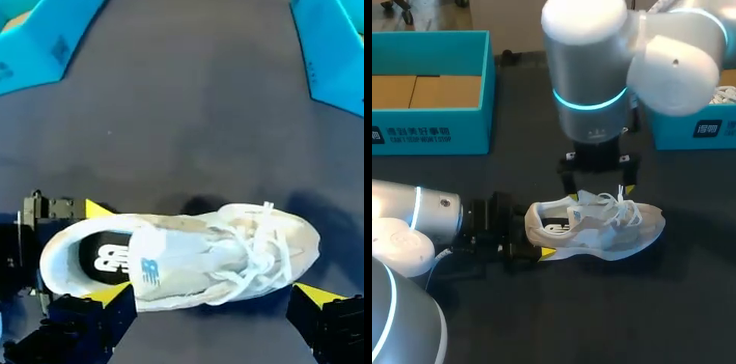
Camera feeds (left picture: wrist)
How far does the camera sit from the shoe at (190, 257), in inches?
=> Maybe 6.4 inches.
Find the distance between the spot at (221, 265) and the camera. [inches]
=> The camera is 6.5 inches from the spot at (221, 265).
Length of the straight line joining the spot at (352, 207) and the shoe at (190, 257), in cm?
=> 27.6 centimeters
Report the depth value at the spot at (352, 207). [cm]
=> Approximately 26.1 centimeters.
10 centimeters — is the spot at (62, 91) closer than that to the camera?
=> no
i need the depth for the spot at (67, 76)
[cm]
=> 30.0 centimeters from the camera.
